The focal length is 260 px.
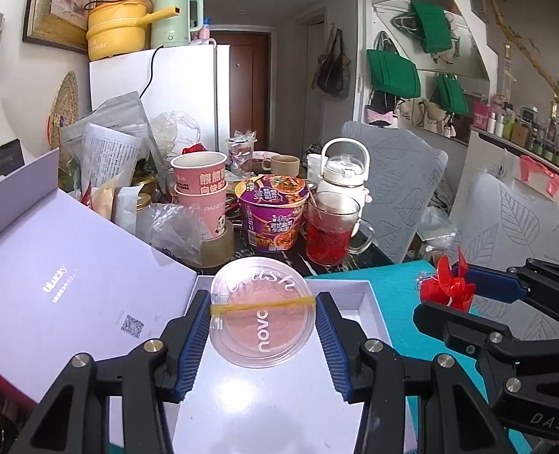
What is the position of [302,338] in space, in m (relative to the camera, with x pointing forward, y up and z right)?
(0.110, -0.052, 0.011)

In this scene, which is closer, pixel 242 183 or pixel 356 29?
pixel 242 183

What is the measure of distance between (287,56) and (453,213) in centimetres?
276.8

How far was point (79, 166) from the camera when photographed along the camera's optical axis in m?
0.398

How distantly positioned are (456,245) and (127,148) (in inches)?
26.31

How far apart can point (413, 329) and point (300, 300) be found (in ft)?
0.932

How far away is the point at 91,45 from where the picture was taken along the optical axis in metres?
0.515

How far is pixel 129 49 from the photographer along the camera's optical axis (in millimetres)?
593

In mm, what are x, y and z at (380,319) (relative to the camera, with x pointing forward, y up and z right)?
(264, -105, 117)

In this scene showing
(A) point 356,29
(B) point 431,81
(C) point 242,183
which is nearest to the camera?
(C) point 242,183

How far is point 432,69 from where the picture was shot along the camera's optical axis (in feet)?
5.437

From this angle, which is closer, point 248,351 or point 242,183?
point 248,351

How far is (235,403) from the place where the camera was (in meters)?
0.215

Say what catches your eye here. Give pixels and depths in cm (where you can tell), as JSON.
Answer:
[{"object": "noodle cup", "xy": [271, 211], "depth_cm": 41.6}, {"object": "round clear blush compact", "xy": [261, 320]}, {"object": "open white box", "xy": [377, 315], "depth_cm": 27.3}]

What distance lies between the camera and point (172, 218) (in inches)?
11.08

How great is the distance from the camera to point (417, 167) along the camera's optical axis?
62.9cm

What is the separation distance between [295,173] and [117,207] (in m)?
0.524

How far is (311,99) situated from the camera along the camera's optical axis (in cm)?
254.8
